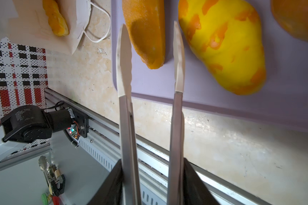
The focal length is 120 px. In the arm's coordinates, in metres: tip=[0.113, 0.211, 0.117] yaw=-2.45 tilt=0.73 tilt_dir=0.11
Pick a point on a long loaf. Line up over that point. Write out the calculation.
Long loaf: pixel (144, 31)
Spot straight below the gripper: (191, 128)
Error right in the picture ≈ -0.044 m
Error up in the picture ≈ 0.122 m
Picture right, in the arm's axes = (cos(yaw), sin(yaw)) = (cos(-2.45), sin(-2.45)) = (-0.770, -0.638)
Picture up, in the arm's axes = (-sin(yaw), cos(yaw)) = (0.638, -0.770)
Move = error right * picture right + error up * picture up = -0.044 * (-0.770, -0.638) + 0.122 * (0.638, -0.770) = (0.112, -0.066) m
New position = tip + move = (0.113, 0.211) + (0.112, -0.066) = (0.225, 0.145) m
Length of the move = sqrt(0.112^2 + (-0.066)^2) = 0.130 m
Lined up already (within 0.02 m)? 0.130 >= 0.02, so no
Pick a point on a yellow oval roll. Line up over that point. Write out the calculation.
Yellow oval roll: pixel (223, 45)
Spot straight below the gripper: (191, 128)
Error right in the picture ≈ 0.040 m
Error up in the picture ≈ 0.094 m
Picture right, in the arm's axes = (cos(yaw), sin(yaw)) = (cos(-2.45), sin(-2.45)) = (-0.770, -0.638)
Picture up, in the arm's axes = (-sin(yaw), cos(yaw)) = (0.638, -0.770)
Move = error right * picture right + error up * picture up = 0.040 * (-0.770, -0.638) + 0.094 * (0.638, -0.770) = (0.029, -0.098) m
New position = tip + move = (0.113, 0.211) + (0.029, -0.098) = (0.142, 0.113) m
Length of the move = sqrt(0.029^2 + (-0.098)^2) = 0.102 m
Lined up already (within 0.02 m)? 0.102 >= 0.02, so no
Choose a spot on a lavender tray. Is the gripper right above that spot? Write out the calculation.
Lavender tray: pixel (153, 82)
Spot straight below the gripper: (191, 128)
Error right in the picture ≈ -0.066 m
Error up in the picture ≈ 0.065 m
Picture right, in the arm's axes = (cos(yaw), sin(yaw)) = (cos(-2.45), sin(-2.45)) = (-0.770, -0.638)
Picture up, in the arm's axes = (-sin(yaw), cos(yaw)) = (0.638, -0.770)
Move = error right * picture right + error up * picture up = -0.066 * (-0.770, -0.638) + 0.065 * (0.638, -0.770) = (0.092, -0.008) m
New position = tip + move = (0.113, 0.211) + (0.092, -0.008) = (0.205, 0.203) m
Length of the move = sqrt(0.092^2 + (-0.008)^2) = 0.092 m
Lined up (within 0.02 m)? 0.092 >= 0.02, so no
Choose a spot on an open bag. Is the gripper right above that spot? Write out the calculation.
Open bag: pixel (32, 27)
Spot straight below the gripper: (191, 128)
Error right in the picture ≈ -0.365 m
Error up in the picture ≈ 0.194 m
Picture right, in the arm's axes = (cos(yaw), sin(yaw)) = (cos(-2.45), sin(-2.45)) = (-0.770, -0.638)
Picture up, in the arm's axes = (-sin(yaw), cos(yaw)) = (0.638, -0.770)
Move = error right * picture right + error up * picture up = -0.365 * (-0.770, -0.638) + 0.194 * (0.638, -0.770) = (0.405, 0.083) m
New position = tip + move = (0.113, 0.211) + (0.405, 0.083) = (0.518, 0.294) m
Length of the move = sqrt(0.405^2 + 0.083^2) = 0.413 m
Lined up (within 0.02 m)? 0.413 >= 0.02, so no
